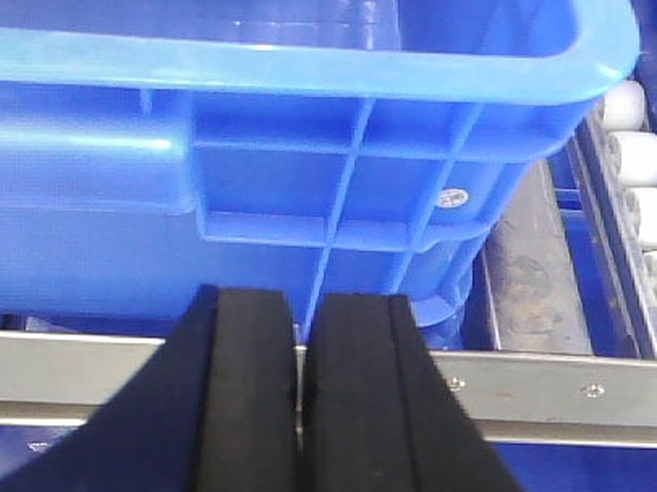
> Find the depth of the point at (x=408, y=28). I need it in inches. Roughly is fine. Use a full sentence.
The point at (x=408, y=28) sits 15 inches from the camera.
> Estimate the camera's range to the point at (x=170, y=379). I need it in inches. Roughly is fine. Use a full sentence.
The estimated depth of the point at (x=170, y=379) from the camera is 4 inches.
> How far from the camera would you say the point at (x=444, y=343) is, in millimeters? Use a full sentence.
The point at (x=444, y=343) has a depth from the camera of 328 millimeters.
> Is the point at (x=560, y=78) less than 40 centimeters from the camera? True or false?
true
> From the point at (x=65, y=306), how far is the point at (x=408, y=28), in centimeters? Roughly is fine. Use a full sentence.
The distance of the point at (x=65, y=306) from the point at (x=408, y=28) is about 21 centimeters.
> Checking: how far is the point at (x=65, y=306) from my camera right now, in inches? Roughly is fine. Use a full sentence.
The distance between the lens and the point at (x=65, y=306) is 12 inches.
